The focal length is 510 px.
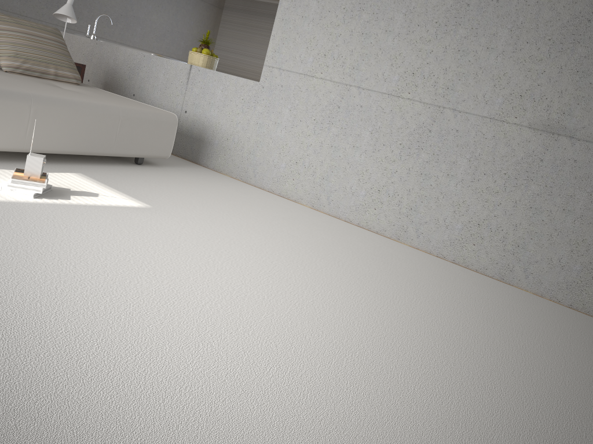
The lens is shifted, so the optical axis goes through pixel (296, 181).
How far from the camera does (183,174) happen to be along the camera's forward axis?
481 cm

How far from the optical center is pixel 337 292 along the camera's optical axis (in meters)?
2.79

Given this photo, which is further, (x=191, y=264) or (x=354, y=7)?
(x=354, y=7)

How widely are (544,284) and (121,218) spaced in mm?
3030

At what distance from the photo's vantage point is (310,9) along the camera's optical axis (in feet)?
15.8

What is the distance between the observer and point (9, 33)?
15.3ft

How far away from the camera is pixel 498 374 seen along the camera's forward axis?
90.2 inches

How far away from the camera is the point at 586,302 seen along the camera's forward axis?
3665 millimetres

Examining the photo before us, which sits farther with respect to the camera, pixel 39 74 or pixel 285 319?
pixel 39 74

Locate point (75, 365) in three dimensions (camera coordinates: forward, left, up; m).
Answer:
(1.57, 0.68, -0.57)

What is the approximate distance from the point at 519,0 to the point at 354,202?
208 cm

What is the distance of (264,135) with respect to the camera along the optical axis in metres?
5.09

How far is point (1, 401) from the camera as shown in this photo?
134 centimetres

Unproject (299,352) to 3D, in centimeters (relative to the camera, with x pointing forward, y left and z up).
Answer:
(202, -1, -68)

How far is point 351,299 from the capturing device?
2.73m

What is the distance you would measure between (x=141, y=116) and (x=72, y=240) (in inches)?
83.2

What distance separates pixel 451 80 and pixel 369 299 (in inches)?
85.0

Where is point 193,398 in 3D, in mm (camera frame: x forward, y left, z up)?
(1561, 315, -663)

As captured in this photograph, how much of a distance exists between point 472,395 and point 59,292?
1.68 meters

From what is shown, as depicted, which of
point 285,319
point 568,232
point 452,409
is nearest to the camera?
point 452,409

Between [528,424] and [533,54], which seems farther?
[533,54]

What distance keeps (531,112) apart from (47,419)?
3.67 m

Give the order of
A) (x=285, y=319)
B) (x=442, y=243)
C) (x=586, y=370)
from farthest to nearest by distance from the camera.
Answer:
(x=442, y=243) → (x=586, y=370) → (x=285, y=319)
